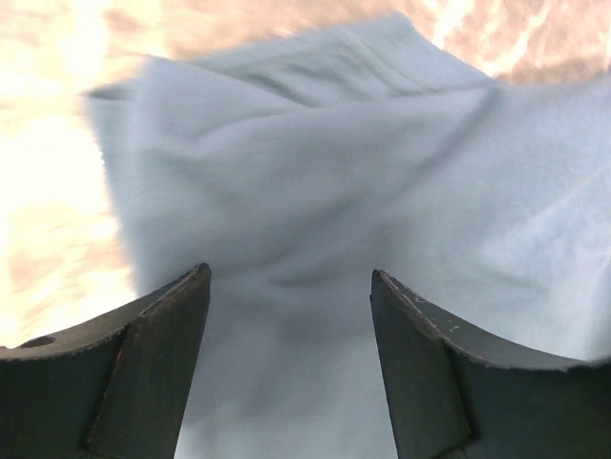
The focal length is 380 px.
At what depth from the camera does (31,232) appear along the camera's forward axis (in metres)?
0.153

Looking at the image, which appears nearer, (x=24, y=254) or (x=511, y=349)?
(x=511, y=349)

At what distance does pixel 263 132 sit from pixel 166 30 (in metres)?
0.057

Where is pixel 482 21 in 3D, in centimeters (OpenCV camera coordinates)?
(9.0, -10.5, 18.5)

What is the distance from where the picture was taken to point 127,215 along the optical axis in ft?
0.529

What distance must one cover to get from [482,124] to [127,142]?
169 mm

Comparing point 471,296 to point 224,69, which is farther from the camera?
point 471,296

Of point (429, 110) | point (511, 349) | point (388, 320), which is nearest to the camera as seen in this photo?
point (511, 349)

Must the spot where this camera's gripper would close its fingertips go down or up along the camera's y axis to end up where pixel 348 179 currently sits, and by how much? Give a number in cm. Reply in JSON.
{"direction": "up", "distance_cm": 4.2}

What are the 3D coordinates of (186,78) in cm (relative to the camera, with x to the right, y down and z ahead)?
(-4.9, -6.4, 15.5)

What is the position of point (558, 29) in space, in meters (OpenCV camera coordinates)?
(0.136, -0.108, 0.197)

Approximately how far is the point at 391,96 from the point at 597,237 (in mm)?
146

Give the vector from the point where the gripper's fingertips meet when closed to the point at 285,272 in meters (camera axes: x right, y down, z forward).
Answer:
(-0.003, 0.001, 0.027)

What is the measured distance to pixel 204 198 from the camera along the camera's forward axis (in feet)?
0.537

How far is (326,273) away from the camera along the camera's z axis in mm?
178

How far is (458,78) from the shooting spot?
18.7 cm

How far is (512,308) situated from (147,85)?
0.688ft

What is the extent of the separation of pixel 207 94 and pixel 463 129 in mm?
123

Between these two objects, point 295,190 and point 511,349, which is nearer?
point 511,349

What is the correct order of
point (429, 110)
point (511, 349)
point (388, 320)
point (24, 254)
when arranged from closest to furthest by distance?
point (511, 349)
point (388, 320)
point (24, 254)
point (429, 110)

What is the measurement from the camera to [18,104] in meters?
0.144

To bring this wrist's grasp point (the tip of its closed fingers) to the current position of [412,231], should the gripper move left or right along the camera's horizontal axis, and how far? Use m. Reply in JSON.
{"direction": "right", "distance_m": 0.060}

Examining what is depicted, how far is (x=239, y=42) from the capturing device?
16.0cm

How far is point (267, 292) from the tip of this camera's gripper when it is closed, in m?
0.030

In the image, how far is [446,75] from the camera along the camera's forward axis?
7.31 inches

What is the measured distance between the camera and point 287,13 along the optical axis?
0.533ft

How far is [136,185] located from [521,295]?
200mm
